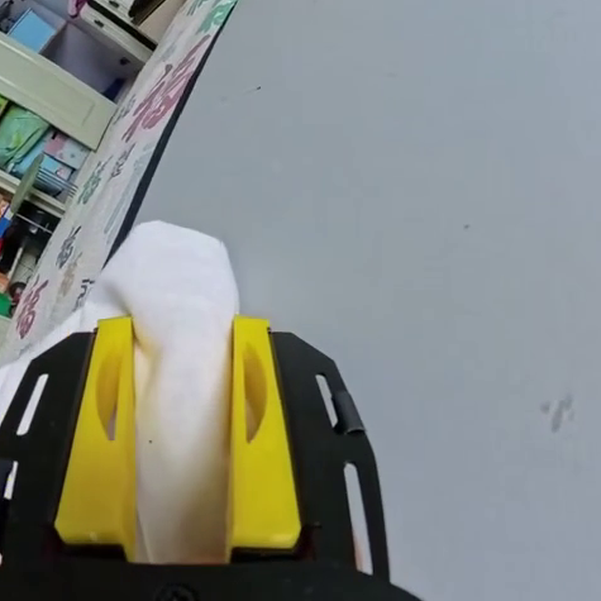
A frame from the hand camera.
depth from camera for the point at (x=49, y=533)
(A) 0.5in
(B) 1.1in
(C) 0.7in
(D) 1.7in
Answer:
D
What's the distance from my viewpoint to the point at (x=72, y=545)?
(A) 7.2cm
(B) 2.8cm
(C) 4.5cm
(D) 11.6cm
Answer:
C
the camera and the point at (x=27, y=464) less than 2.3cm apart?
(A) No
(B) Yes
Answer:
A
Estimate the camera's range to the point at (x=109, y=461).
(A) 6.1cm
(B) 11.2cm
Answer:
A
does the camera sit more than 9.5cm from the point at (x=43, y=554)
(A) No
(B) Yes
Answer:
A
